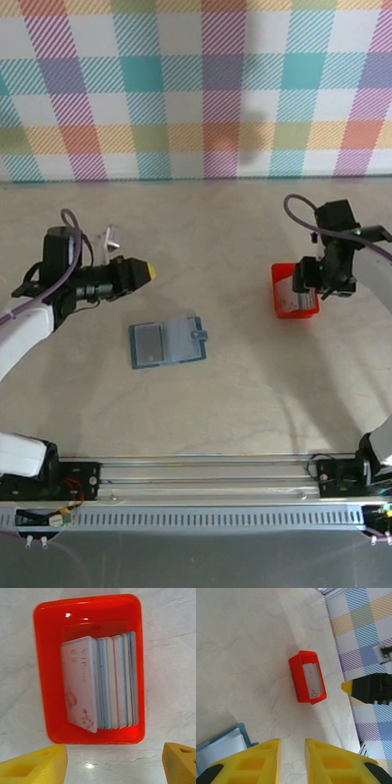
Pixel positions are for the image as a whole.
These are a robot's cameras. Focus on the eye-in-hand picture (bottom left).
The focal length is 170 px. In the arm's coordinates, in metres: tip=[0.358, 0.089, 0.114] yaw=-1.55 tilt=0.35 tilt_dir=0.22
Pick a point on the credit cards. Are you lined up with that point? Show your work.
Credit cards: at (100, 683)
Going straight down, the gripper lands at: (118, 720)
Offset right in the picture ≈ -0.016 m
Offset up in the picture ≈ 0.034 m
Picture right, in the arm's axes = (cos(yaw), sin(yaw)) = (cos(-1.55), sin(-1.55)) = (0.021, -1.000)
Picture up, in the arm's axes = (-sin(yaw), cos(yaw)) = (1.000, 0.021)
Move = offset right × picture right + offset up × picture up = -0.016 × (0.021, -1.000) + 0.034 × (1.000, 0.021) = (0.034, 0.017) m
Target = tip + move = (0.358, 0.089) + (0.034, 0.017) = (0.392, 0.106) m
Length of the move = √(0.034² + 0.017²) = 0.038 m
Lined up (within 0.02 m)? 0.038 ≥ 0.02, so no
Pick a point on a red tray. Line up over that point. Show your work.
Red tray: at (45, 672)
Going straight down, the gripper lands at: (118, 720)
Offset right in the picture ≈ -0.069 m
Offset up in the picture ≈ 0.044 m
Picture right, in the arm's axes = (cos(yaw), sin(yaw)) = (cos(-1.55), sin(-1.55)) = (0.021, -1.000)
Picture up, in the arm's axes = (-sin(yaw), cos(yaw)) = (1.000, 0.021)
Move = offset right × picture right + offset up × picture up = -0.069 × (0.021, -1.000) + 0.044 × (1.000, 0.021) = (0.043, 0.070) m
Target = tip + move = (0.358, 0.089) + (0.043, 0.070) = (0.401, 0.159) m
Length of the move = √(0.043² + 0.070²) = 0.082 m
Already lined up (within 0.02 m)? 0.082 ≥ 0.02, so no
